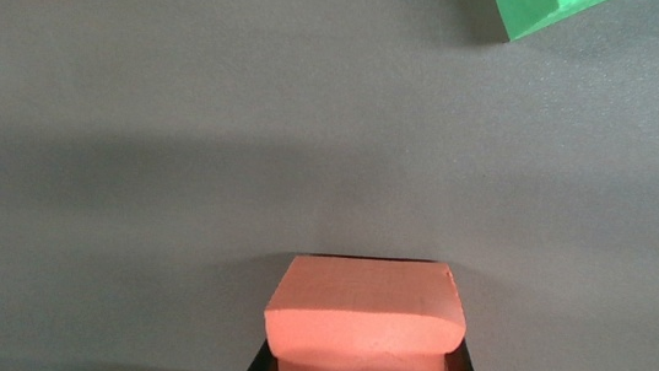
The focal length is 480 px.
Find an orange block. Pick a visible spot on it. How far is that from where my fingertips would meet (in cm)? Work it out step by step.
Where the fingertips would meet: at (364, 359), depth ≈ 16.4 cm
Orange block: at (363, 331), depth ≈ 13.4 cm
Forward = object depth - fingertip depth = 13.4 - 16.4 = -3.0 cm
Right of the fingertips ≈ 0.2 cm
Down from the fingertips ≈ -1.9 cm
Straight-line distance = sqrt(forward^2 + right^2 + down^2) = sqrt((-3.0)^2 + 0.2^2 + (-1.9)^2) = 3.6 cm
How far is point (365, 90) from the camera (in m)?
0.197
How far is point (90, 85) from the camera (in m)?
0.197
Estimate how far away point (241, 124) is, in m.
0.199
